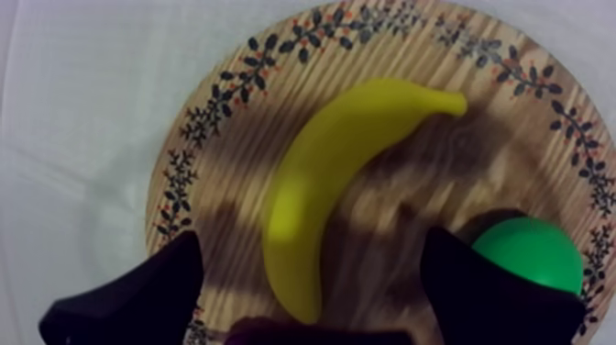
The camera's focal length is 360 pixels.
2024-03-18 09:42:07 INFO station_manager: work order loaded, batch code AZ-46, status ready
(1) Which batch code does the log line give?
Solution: The log line gives batch code AZ-46.
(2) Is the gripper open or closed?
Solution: Open
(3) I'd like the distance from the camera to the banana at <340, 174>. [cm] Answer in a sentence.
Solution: In this image, the depth of the banana at <340, 174> is roughly 17.6 centimetres.
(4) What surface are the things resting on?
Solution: A round wooden board with a leafy border
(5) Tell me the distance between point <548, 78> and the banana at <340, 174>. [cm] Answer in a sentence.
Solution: The segment joining point <548, 78> and the banana at <340, 174> has a length of 13.4 centimetres.
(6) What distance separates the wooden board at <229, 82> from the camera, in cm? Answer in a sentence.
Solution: From the look of it, the wooden board at <229, 82> is 19.5 centimetres from the camera.
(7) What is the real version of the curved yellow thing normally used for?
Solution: Eating as a fruit
